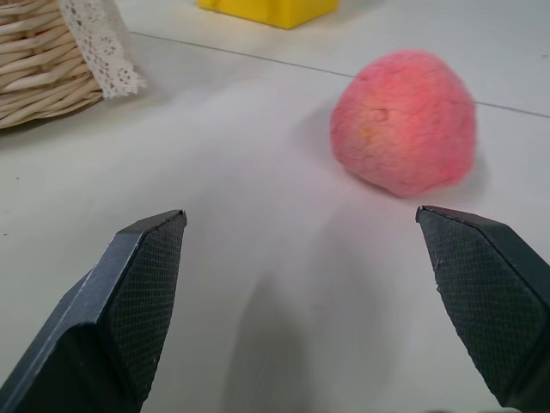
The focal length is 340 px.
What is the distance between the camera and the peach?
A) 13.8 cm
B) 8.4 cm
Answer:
A) 13.8 cm
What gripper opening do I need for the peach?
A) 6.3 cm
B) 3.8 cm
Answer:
A) 6.3 cm
